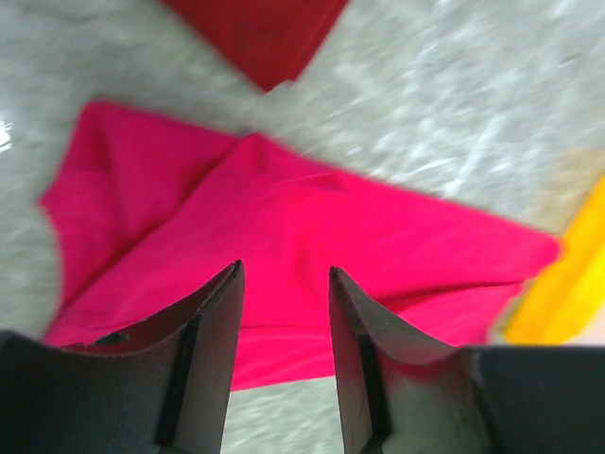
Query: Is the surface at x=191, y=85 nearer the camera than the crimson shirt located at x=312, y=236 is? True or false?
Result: true
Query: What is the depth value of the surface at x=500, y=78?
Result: 31.8 centimeters, roughly.
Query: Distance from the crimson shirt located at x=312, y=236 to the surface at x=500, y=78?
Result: My estimate is 21.5 centimeters.
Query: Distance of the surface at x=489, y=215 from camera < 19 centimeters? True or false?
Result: false
